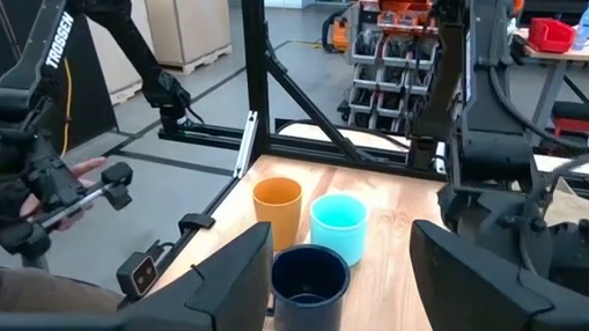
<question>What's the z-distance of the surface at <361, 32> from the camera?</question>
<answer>~2.32 m</answer>
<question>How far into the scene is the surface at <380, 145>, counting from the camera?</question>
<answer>~0.89 m</answer>
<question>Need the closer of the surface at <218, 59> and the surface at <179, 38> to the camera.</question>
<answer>the surface at <179, 38></answer>
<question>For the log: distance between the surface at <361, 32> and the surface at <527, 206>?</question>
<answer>~2.22 m</answer>
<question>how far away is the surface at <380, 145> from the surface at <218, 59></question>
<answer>~4.07 m</answer>
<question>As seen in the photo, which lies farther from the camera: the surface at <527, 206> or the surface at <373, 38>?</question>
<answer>the surface at <373, 38></answer>
